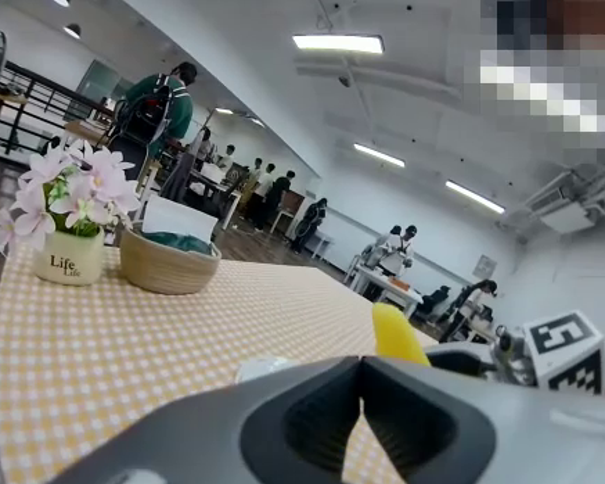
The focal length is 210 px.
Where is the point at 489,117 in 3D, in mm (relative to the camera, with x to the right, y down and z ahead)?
(2382, -1767, 1860)

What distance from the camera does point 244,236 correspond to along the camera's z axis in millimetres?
4175

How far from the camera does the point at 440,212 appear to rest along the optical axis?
4.152 metres

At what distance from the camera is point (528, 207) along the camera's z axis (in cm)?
223.0

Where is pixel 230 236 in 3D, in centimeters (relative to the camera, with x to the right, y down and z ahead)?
(-125.7, -10.0, 370.4)

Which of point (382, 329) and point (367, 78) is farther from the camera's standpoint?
point (367, 78)

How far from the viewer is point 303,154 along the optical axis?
4972 millimetres

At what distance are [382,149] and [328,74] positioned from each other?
7.217 ft

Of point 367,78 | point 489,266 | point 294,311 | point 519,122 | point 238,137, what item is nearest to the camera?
point 294,311

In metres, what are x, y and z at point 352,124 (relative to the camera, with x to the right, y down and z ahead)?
(1.056, -2.782, 4.461)

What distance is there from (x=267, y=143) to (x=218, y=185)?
10.376 ft

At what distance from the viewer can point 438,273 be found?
415.1cm

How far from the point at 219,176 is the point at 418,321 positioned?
4.935 m

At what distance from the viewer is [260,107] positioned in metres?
3.570

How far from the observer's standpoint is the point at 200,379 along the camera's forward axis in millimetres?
243

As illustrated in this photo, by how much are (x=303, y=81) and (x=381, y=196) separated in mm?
3132

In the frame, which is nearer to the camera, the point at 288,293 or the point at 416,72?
the point at 288,293

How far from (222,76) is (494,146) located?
437.8 centimetres

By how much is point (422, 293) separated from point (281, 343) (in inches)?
193.98

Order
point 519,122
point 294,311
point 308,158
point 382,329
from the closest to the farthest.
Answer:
1. point 382,329
2. point 294,311
3. point 519,122
4. point 308,158

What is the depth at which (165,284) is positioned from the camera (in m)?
0.370

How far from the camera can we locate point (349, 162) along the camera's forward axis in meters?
5.261

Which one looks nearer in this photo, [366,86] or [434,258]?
[366,86]
